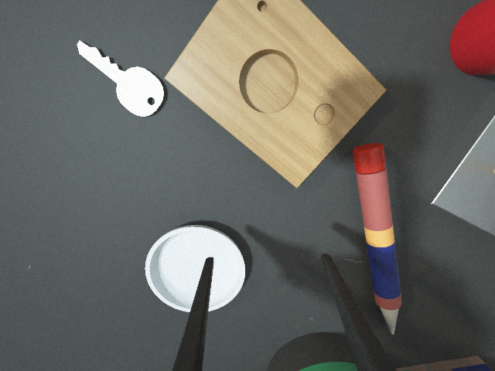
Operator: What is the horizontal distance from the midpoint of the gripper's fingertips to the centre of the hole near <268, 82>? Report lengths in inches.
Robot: 3
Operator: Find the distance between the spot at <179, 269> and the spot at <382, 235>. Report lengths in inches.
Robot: 5
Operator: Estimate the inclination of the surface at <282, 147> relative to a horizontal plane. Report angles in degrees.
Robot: 0
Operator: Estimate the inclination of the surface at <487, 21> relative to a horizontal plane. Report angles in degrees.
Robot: 87
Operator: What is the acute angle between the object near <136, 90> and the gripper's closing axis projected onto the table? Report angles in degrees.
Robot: 41
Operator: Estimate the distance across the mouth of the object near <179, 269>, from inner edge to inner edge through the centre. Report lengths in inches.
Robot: 2
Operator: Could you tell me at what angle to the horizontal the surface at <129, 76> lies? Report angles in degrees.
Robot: 0
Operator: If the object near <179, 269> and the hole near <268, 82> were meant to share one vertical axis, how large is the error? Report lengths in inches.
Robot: 5
